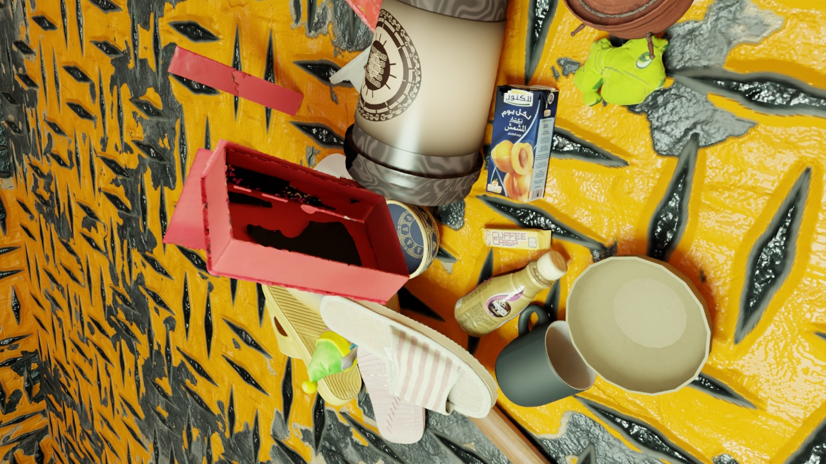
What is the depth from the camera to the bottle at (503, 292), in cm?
73.9
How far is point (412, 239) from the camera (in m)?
0.80
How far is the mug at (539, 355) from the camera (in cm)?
72.3
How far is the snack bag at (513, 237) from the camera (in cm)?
74.1
